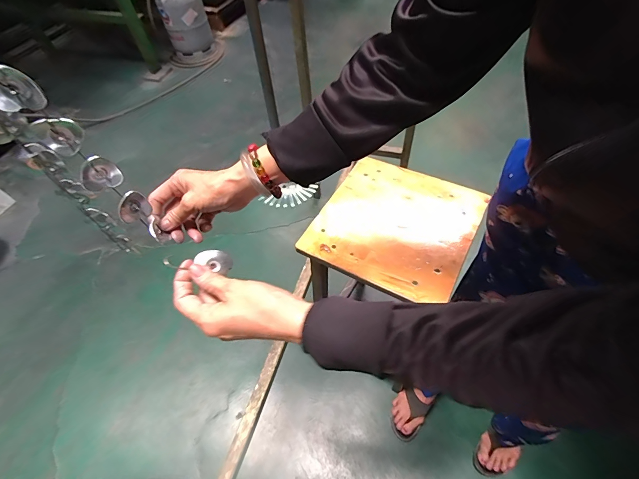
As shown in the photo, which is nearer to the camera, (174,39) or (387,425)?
(387,425)

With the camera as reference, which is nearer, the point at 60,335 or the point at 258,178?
the point at 258,178

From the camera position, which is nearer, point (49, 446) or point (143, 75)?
point (49, 446)

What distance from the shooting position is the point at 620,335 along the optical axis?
192 millimetres

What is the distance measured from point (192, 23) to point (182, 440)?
94.95 inches

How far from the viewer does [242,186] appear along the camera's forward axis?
38.9 centimetres

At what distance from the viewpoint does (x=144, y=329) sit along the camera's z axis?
4.031 ft

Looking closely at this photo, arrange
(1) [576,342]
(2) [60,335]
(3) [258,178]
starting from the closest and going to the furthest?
(1) [576,342] < (3) [258,178] < (2) [60,335]

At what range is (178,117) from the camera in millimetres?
2011

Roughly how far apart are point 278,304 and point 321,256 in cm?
35.4

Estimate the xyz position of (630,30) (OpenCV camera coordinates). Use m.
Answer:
(0.177, -0.119, 0.188)

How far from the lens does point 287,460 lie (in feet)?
3.208

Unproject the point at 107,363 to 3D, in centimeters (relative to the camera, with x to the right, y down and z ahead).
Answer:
(-73.8, 43.3, 115.3)

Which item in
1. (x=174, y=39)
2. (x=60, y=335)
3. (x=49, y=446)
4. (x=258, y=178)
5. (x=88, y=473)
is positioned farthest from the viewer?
(x=174, y=39)

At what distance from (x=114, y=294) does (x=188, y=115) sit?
120.5cm

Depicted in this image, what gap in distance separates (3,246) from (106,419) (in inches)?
40.43

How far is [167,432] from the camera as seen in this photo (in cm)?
103.7

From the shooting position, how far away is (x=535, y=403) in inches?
8.00

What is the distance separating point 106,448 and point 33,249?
987mm

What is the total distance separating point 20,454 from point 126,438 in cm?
35.6

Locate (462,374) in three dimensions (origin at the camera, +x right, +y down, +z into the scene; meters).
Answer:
(0.097, 0.092, 0.224)

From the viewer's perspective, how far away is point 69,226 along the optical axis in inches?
61.05

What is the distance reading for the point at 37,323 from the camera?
1301mm
